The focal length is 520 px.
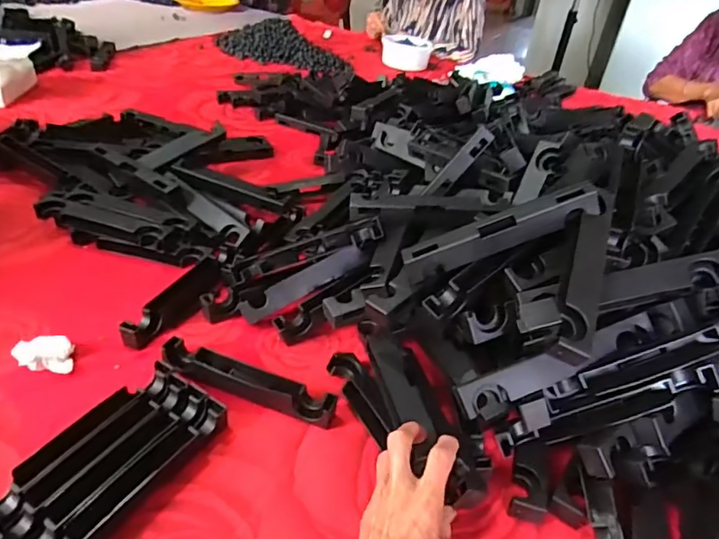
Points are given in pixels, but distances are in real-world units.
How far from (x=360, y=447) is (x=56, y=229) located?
56.9cm

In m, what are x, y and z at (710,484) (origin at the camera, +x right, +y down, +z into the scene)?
(0.324, 0.198, 0.474)

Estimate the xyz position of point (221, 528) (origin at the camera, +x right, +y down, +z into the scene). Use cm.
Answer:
(-11.8, 22.3, 45.0)

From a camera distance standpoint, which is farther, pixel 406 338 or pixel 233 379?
pixel 406 338

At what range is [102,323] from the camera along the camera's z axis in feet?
2.081

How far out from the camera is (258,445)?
1.698ft

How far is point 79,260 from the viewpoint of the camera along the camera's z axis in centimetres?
73.0

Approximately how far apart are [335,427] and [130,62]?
1.278 m

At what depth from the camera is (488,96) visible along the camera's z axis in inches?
44.74

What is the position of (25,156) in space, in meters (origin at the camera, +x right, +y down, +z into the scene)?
(-0.538, -0.182, 0.852)

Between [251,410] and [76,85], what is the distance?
107.6 cm

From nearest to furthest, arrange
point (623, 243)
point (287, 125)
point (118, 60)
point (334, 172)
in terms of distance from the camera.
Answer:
point (623, 243) < point (334, 172) < point (287, 125) < point (118, 60)

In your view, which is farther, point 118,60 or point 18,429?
point 118,60

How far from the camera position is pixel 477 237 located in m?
0.515

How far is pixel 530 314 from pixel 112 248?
23.43 inches

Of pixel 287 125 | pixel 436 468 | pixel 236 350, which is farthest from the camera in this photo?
pixel 287 125

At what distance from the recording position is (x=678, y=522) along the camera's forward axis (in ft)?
1.516

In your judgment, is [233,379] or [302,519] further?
[233,379]

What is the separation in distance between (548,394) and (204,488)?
326mm

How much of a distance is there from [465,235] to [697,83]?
1.460 metres

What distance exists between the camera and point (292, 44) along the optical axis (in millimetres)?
1646

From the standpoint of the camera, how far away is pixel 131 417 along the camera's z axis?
499mm

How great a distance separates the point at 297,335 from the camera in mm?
624
